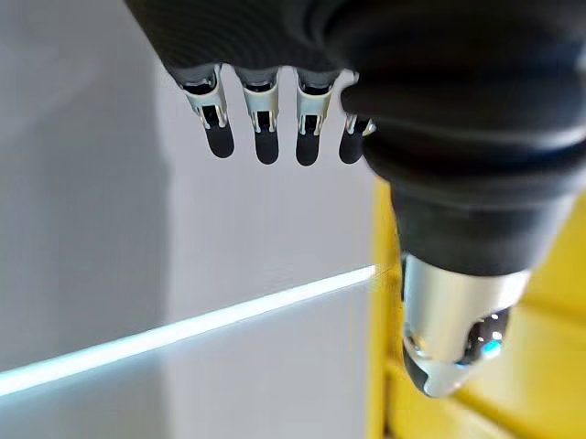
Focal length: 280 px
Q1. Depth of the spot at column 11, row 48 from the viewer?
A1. 40.0 cm

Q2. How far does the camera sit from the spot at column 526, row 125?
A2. 4.4 cm

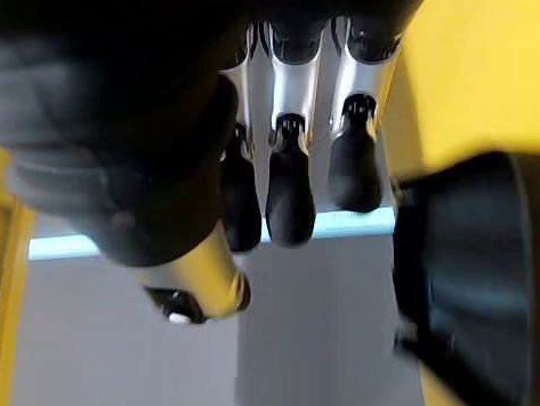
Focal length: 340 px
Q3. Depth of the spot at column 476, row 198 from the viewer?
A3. 13.3 cm

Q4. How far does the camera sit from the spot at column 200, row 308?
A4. 9.4 cm

